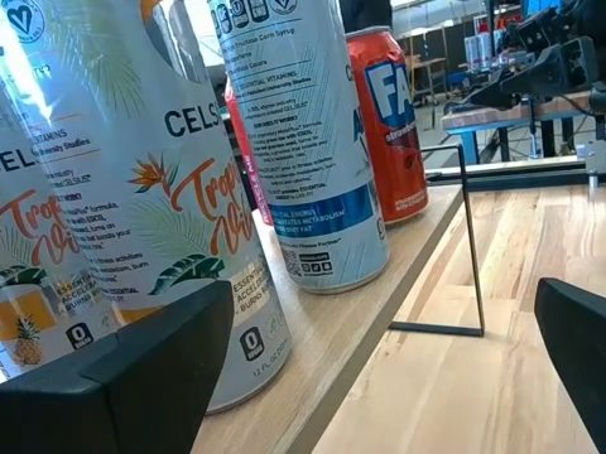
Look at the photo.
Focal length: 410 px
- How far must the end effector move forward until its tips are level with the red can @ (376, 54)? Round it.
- Approx. 0.16 m.
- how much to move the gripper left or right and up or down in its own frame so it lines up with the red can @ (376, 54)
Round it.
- 0.01 m to the right and 0.07 m up.
